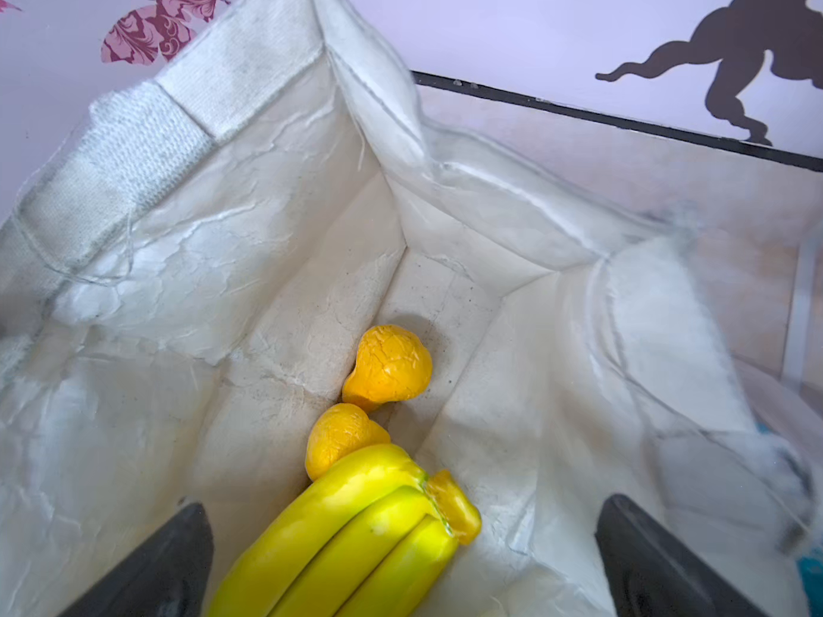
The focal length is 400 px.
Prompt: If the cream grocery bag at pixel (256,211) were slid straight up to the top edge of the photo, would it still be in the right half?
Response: No

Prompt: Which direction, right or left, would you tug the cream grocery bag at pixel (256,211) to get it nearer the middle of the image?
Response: Right

